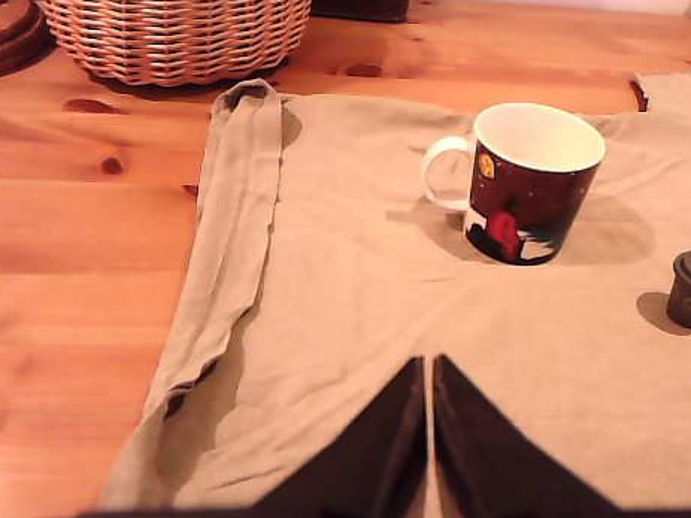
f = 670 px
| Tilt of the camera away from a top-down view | 49 deg |
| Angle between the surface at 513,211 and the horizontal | 85 deg |
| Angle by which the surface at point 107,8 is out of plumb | 4 deg |
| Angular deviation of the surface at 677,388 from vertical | 89 deg |
